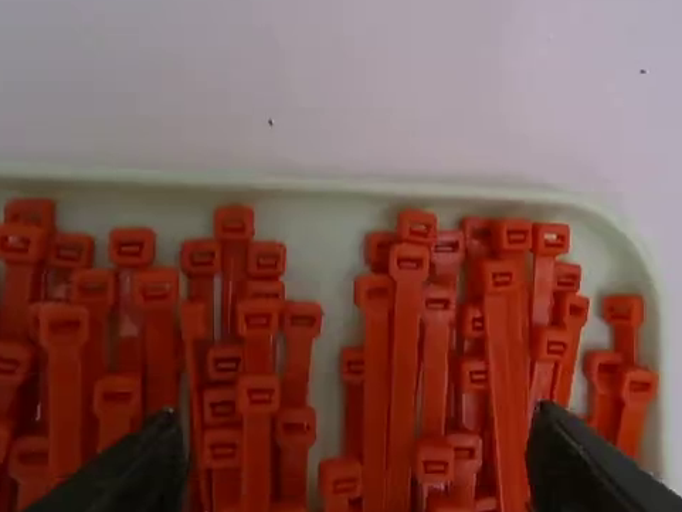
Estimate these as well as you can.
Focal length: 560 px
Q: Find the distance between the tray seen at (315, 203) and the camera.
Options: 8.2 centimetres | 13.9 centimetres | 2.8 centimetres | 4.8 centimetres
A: 13.9 centimetres
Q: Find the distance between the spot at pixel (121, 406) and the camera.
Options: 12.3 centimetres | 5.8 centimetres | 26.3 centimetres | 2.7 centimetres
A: 12.3 centimetres
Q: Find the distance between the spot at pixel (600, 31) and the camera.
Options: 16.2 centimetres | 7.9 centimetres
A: 16.2 centimetres
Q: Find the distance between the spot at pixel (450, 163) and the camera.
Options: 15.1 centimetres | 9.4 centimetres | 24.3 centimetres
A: 15.1 centimetres
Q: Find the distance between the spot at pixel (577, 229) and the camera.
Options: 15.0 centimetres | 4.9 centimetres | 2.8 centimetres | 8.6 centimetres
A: 15.0 centimetres
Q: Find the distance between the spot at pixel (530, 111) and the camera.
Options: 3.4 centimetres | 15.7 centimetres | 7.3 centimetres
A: 15.7 centimetres
